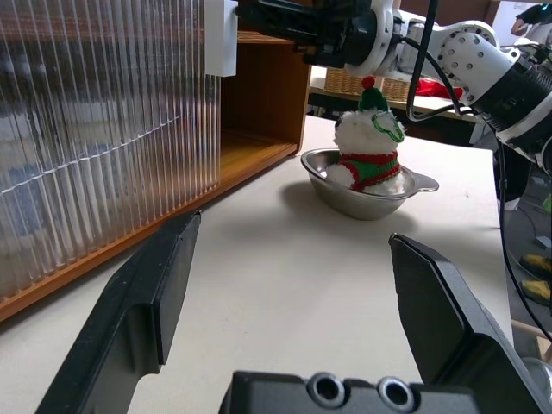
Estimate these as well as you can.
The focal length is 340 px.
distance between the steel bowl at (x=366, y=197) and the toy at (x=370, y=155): 0.052 metres
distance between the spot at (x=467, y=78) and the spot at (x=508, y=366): 0.310 metres
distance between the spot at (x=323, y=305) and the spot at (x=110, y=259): 0.170 metres
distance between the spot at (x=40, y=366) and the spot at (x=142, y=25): 0.216 metres
